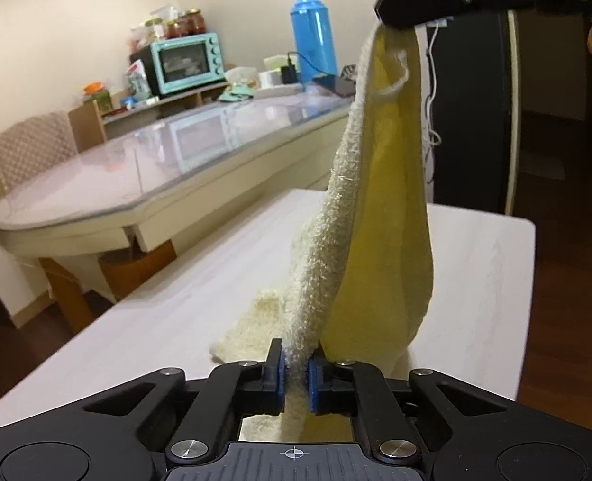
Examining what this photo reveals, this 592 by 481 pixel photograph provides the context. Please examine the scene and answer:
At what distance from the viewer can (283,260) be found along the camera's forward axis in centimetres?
38.2

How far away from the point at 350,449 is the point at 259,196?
1.717ft

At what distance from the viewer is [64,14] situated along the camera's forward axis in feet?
4.026

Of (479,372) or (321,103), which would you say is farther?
(321,103)

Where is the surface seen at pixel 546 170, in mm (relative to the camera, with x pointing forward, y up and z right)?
(2072, 531, 1813)

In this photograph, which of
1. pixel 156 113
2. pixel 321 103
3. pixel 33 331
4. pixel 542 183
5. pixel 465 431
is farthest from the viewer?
pixel 542 183

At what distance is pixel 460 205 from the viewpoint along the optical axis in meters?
1.157

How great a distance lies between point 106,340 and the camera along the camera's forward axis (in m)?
0.309

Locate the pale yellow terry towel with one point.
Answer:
[376, 213]

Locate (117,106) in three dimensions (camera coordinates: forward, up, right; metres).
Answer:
(1.592, 0.708, -0.924)

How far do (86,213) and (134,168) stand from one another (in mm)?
177

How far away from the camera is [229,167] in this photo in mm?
482

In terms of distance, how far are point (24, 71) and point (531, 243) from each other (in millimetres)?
1926

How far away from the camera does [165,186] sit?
0.408 m

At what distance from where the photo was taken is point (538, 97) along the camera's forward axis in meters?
2.632

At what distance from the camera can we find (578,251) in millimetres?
1307

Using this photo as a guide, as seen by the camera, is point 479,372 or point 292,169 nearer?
point 479,372

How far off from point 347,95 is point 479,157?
523 mm

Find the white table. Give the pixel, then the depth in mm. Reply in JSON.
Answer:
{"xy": [478, 280], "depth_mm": 296}
